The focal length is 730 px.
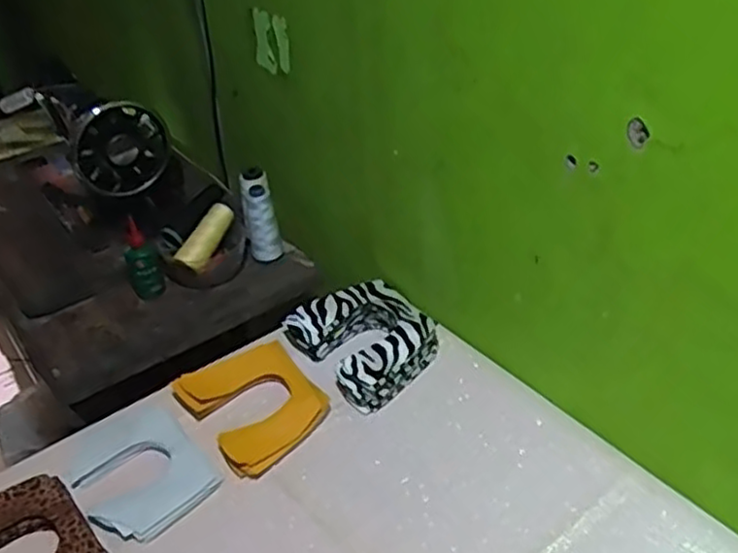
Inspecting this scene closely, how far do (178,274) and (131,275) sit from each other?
0.208 ft

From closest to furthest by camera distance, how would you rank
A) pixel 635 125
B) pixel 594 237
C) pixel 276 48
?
1. pixel 635 125
2. pixel 594 237
3. pixel 276 48

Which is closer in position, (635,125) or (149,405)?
(635,125)

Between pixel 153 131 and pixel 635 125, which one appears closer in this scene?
pixel 635 125

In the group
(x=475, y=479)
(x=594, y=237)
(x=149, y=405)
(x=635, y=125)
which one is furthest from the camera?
(x=149, y=405)

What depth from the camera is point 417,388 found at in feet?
2.747

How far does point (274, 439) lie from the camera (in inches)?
30.46

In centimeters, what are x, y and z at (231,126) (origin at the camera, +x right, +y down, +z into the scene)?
(-23.3, -25.4, 122.9)

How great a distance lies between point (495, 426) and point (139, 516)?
0.377 metres

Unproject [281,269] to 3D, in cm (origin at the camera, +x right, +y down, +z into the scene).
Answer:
(-13.1, -1.1, 108.6)

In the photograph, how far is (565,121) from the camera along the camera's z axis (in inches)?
24.87

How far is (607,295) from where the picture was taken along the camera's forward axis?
0.679 m

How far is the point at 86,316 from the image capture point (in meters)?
1.009

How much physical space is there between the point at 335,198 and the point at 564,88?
500mm

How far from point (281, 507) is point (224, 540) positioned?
6.2 centimetres

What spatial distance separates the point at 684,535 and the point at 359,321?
420 millimetres

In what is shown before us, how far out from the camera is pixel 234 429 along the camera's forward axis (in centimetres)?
79.8

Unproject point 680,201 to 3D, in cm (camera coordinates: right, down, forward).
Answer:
(24.7, -6.0, 57.6)

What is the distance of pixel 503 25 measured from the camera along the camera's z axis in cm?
66.0

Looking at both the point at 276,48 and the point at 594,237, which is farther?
the point at 276,48

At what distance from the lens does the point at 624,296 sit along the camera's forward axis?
2.193 ft

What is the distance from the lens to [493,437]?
775 millimetres

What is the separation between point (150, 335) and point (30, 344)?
7.32 inches
